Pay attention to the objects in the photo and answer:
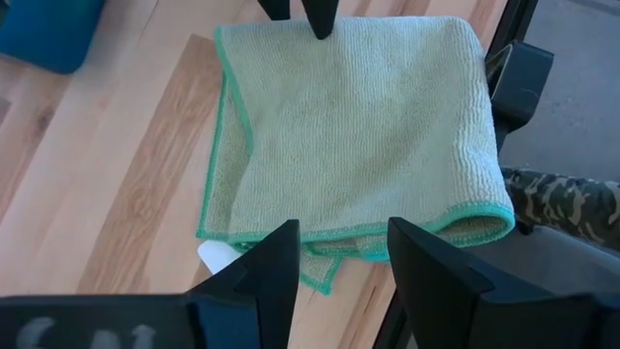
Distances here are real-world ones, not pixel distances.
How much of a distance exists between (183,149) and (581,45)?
1213mm

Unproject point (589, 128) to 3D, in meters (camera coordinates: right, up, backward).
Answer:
(0.808, 0.145, -0.906)

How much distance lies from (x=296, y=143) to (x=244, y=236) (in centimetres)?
7.3

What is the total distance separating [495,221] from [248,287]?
15.3cm

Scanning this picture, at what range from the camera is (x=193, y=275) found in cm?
24.5

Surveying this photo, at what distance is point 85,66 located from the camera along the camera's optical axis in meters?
0.275

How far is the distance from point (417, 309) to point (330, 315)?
0.538 feet

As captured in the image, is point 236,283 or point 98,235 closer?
point 236,283

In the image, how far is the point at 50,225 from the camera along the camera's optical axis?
26.1 cm

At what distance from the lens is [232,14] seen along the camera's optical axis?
0.872 ft

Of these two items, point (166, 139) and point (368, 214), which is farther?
point (166, 139)

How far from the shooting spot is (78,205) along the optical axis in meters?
0.261

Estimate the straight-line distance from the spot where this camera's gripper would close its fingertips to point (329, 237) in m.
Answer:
0.092

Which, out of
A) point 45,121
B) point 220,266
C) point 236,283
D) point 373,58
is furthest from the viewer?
point 45,121

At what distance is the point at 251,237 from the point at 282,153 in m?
0.061

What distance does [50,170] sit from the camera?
26.7 centimetres

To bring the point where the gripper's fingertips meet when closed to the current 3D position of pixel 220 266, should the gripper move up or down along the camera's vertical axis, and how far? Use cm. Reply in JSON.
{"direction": "down", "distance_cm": 4.9}

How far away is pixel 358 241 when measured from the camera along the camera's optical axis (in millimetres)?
201

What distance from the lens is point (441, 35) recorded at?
209 millimetres

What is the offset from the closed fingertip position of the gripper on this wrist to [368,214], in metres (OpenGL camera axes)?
(0.025, -0.004, -0.086)

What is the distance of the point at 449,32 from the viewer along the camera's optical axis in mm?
207

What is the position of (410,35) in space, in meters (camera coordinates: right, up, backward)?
(0.068, 0.099, -0.216)

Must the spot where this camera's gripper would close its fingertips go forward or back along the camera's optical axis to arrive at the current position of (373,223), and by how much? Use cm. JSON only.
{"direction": "forward", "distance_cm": 8.2}

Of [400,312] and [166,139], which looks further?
[166,139]

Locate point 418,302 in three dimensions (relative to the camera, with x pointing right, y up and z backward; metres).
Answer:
(0.028, -0.033, -0.082)

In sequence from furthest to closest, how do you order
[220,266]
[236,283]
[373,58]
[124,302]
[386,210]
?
[220,266] > [373,58] > [386,210] > [236,283] > [124,302]

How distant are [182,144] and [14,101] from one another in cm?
16.7
